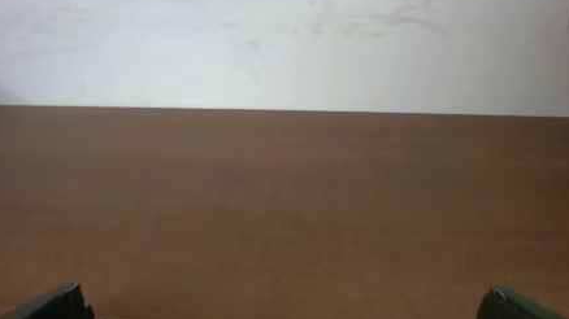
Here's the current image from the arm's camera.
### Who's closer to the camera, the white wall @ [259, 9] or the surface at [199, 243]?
the surface at [199, 243]

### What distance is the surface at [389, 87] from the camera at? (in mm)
599 mm

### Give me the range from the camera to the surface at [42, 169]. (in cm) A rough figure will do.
49 cm

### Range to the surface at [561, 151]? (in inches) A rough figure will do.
20 in

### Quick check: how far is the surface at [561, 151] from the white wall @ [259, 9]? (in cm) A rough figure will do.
42 cm

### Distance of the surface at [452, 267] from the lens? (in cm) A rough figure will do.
34 cm

